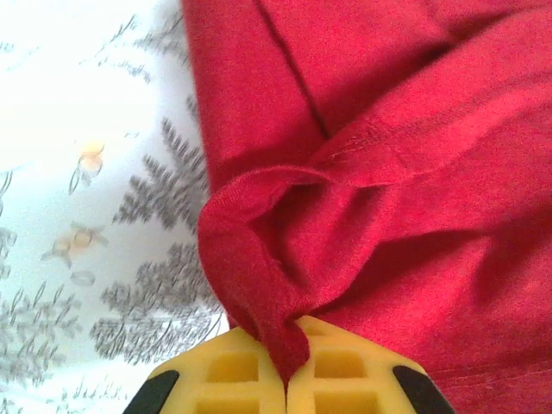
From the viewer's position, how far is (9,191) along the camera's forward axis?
143 mm

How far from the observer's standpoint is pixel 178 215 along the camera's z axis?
161 millimetres

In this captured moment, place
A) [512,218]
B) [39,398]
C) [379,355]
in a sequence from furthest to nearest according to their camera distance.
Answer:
[512,218] > [39,398] > [379,355]

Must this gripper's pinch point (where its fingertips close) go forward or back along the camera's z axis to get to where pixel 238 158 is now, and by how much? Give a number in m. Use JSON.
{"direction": "forward", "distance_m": 0.065}

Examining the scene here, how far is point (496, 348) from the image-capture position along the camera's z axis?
0.181m

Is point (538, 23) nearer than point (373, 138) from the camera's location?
No

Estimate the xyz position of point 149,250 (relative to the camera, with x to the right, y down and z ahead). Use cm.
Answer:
(-6.0, 2.0, 15.5)

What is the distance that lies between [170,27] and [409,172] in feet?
0.474

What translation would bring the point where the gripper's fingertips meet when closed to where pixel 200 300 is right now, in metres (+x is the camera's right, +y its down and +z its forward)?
(-0.039, 0.009, 0.064)

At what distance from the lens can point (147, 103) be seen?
16.6 cm

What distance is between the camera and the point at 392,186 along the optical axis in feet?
0.553

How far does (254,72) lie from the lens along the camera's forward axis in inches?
6.69

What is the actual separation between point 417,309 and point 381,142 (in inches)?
3.25

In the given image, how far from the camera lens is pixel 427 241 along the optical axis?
17.9cm

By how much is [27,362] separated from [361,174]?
162mm

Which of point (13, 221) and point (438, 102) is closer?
point (13, 221)

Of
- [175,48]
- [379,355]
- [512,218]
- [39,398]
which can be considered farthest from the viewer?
[512,218]

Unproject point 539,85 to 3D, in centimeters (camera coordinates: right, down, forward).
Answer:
(16.0, -7.5, 20.5)

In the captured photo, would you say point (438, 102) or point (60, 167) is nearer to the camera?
point (60, 167)

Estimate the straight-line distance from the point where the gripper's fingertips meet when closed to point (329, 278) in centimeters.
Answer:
5.8

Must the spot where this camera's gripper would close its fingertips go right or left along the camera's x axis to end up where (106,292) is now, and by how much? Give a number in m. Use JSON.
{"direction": "left", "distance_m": 0.078}

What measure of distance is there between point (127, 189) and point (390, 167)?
0.125 meters

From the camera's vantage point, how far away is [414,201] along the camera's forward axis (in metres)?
0.180

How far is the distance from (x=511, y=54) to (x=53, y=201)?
0.850ft

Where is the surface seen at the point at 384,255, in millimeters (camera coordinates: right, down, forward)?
(54, 25, 172)

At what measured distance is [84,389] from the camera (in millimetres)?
139

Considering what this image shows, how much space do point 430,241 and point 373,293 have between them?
0.047 m
